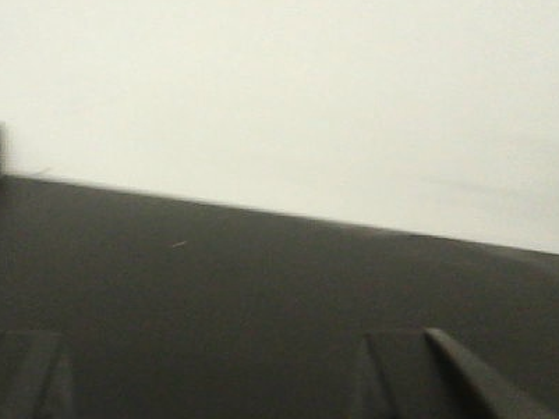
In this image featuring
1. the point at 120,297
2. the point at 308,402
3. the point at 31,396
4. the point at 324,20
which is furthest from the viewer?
the point at 324,20

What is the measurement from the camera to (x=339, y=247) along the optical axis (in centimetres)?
85.5

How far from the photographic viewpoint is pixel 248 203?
3.068ft

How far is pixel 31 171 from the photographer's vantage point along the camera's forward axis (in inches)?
36.86

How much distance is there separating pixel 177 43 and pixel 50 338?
0.777 metres

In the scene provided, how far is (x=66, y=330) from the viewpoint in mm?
621

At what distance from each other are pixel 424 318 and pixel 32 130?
559mm

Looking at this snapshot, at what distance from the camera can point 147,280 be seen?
72.8 centimetres

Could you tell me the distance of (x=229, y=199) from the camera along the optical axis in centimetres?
93.5

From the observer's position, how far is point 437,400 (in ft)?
0.315

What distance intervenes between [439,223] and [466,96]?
17.3 centimetres

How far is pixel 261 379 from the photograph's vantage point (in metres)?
0.612

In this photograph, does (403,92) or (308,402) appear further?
(403,92)

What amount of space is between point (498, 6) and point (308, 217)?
1.110ft

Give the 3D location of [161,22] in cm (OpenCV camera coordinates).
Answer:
(-14.6, -23.1, 83.6)

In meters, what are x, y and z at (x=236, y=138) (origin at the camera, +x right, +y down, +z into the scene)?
(-0.056, -0.093, 0.896)

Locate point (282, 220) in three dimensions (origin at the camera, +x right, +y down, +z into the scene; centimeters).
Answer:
(0.3, 1.4, 90.2)

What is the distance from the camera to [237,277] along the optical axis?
2.492 ft

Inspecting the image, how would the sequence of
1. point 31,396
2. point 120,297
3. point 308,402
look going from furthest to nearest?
point 120,297 > point 308,402 > point 31,396

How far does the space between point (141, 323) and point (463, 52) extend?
0.485 metres

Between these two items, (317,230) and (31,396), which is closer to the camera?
(31,396)

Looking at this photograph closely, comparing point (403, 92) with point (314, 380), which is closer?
point (314, 380)

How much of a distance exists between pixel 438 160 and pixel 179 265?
35.7cm
